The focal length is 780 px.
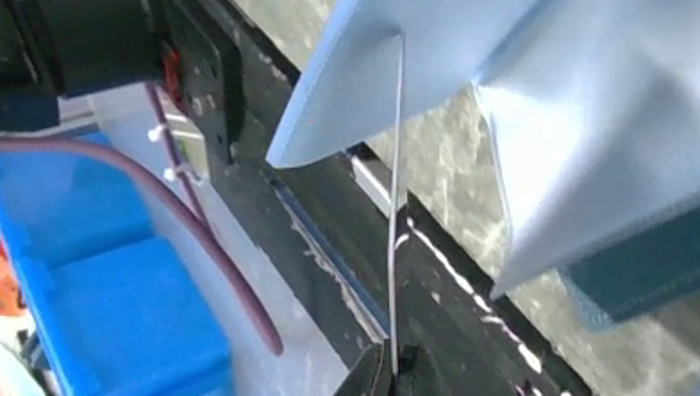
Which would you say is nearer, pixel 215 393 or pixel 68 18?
pixel 68 18

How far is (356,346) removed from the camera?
344 millimetres

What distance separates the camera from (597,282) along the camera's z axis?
0.176 meters

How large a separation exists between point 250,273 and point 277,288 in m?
0.041

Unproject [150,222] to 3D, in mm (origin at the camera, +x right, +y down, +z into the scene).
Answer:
(-164, 21, 664)

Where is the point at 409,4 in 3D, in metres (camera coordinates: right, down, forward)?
(0.011, -0.034, 0.140)

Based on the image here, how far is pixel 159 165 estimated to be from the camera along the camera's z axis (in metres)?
0.576

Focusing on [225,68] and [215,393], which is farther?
[215,393]

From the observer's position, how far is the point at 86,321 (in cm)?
58.5

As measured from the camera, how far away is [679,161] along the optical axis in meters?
0.135

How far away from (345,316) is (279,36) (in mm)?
123

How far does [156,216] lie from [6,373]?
2.648 m

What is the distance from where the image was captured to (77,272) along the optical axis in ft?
2.038

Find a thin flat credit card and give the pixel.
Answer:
(395, 193)

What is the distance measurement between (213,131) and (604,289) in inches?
11.01

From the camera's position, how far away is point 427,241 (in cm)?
26.8

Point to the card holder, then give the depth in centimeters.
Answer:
(659,70), 13.7 centimeters

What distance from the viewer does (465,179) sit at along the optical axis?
236 mm

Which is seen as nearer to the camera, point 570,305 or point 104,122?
point 570,305
